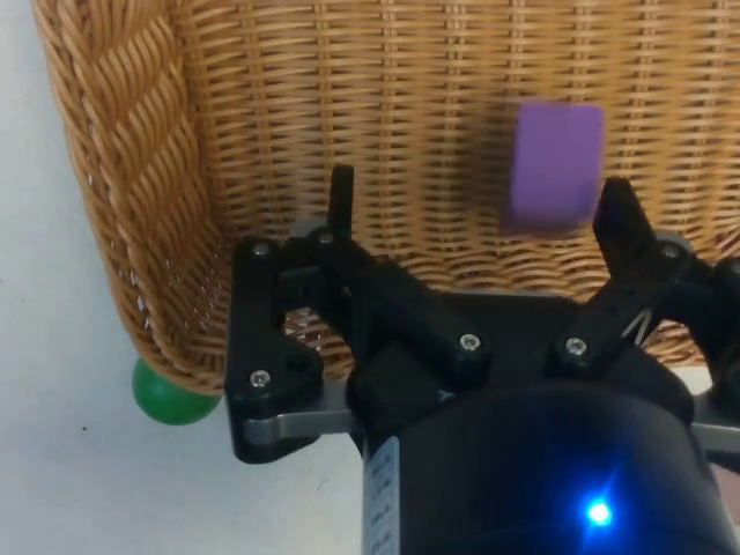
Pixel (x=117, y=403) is 0 millimetres above the table.
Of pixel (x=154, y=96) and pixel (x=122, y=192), pixel (x=154, y=96) is lower.
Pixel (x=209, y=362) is 60 millimetres above the table.
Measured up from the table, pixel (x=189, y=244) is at 32 millimetres.
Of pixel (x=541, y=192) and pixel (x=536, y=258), pixel (x=541, y=192) is higher.
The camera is 280 millimetres above the table.
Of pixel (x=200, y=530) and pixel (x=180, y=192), pixel (x=200, y=530) is lower.
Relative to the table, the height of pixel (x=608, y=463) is 207 millimetres.
